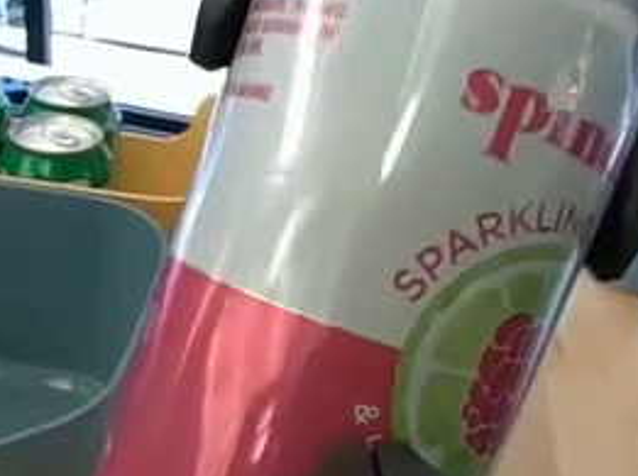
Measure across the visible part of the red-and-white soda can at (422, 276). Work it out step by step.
Actual size ≈ 5.7 cm
Edge pixels: (190, 199), (552, 319)
Apparent size = √((552 − 190)² + (319 − 199)²) = 381 px
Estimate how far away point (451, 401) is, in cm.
11.4
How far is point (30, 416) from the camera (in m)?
0.45
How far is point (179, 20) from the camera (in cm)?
337.7
